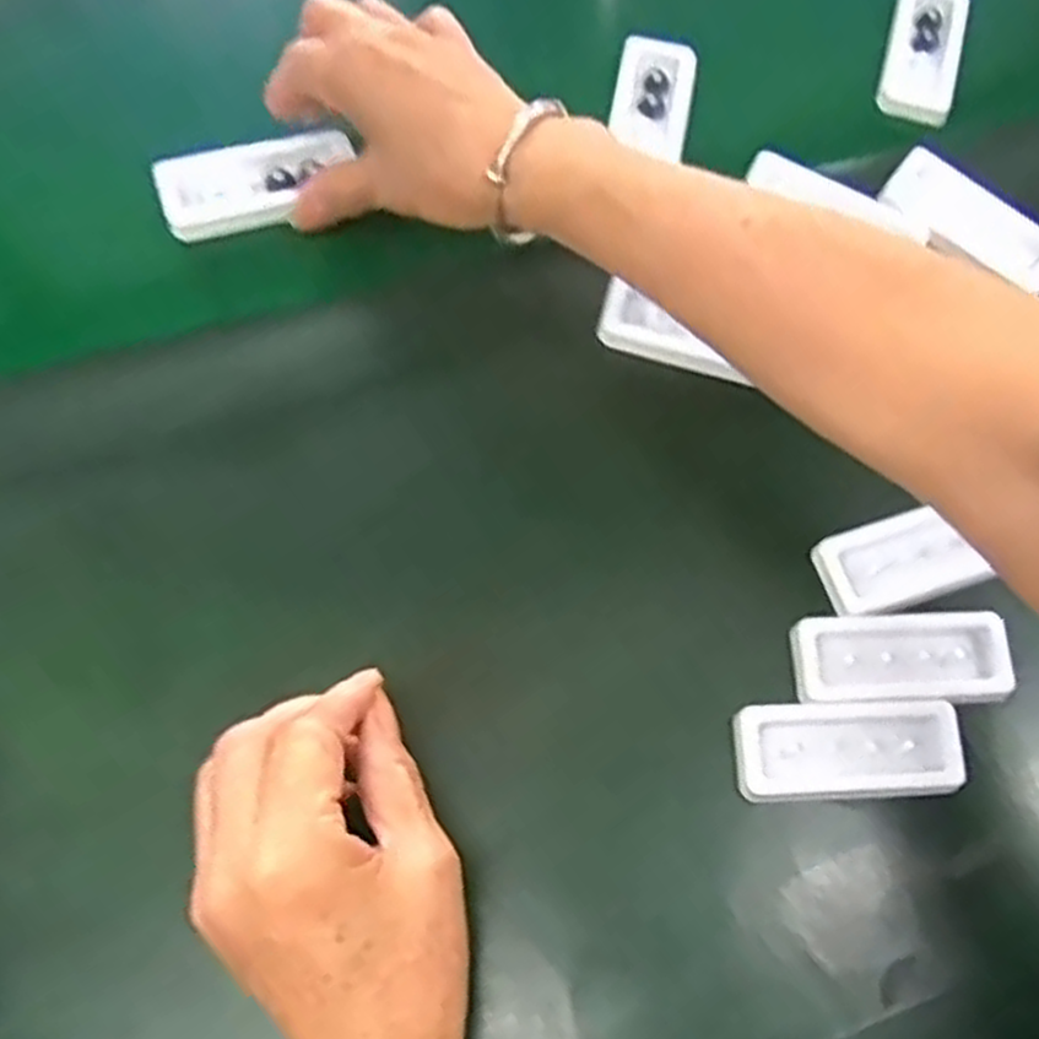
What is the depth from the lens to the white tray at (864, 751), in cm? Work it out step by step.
Opposite edges: (735, 757), (963, 749)
Physical span across the view: about 8.9 cm
Apparent span = sqrt((963 - 735)^2 + (757 - 749)^2) = 228 px
Focal length: about 940 px
Distance = focal length * physical span / apparent span = 940 * 8.9 / 228 = 36.7 cm
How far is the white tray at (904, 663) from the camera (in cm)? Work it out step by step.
Opposite edges: (793, 662), (1011, 656)
Physical span across the view: about 8.8 cm
Apparent span = sqrt((1011 - 793)^2 + (662 - 656)^2) = 218 px
Distance = focal length * physical span / apparent span = 940 * 8.8 / 218 = 37.9 cm
